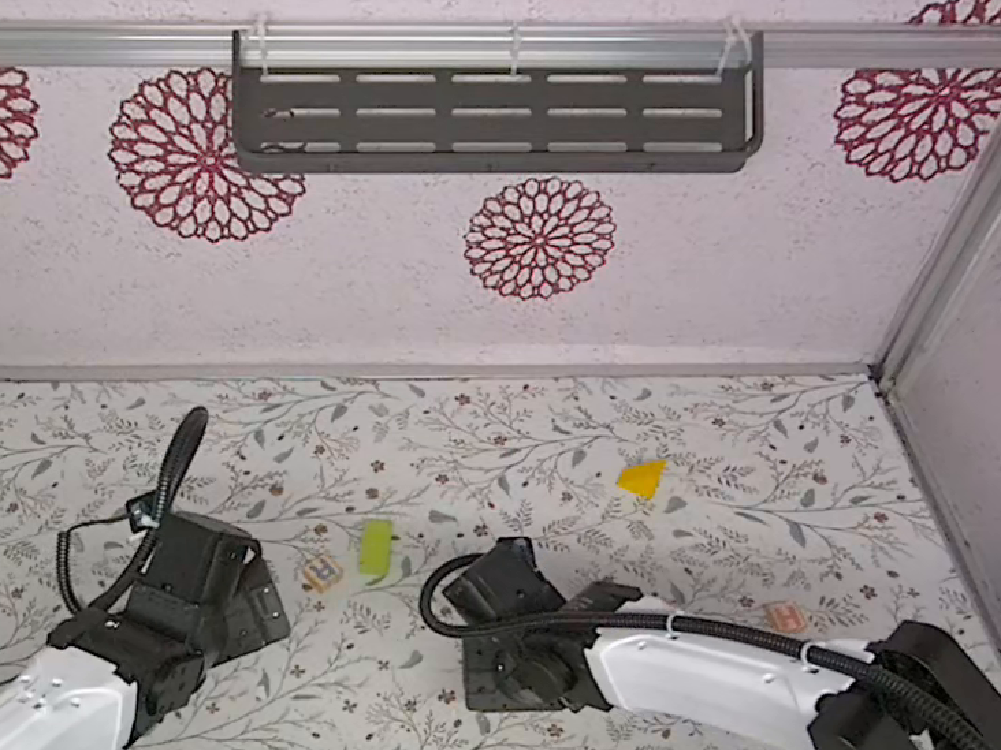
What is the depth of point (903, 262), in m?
1.17
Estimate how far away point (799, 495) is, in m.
1.13
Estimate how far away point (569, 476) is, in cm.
114.2
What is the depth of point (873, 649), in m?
0.53
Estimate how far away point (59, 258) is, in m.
1.16
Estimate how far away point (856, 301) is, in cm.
120.7
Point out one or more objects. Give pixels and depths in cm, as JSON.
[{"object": "yellow triangle wood block", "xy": [647, 480], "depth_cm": 112.1}]
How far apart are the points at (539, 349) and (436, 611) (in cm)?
55.8
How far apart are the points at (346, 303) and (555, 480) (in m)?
0.33
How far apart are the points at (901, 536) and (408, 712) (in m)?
0.57
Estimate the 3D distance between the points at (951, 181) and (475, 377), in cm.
55.6
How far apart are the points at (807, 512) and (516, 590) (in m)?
0.53
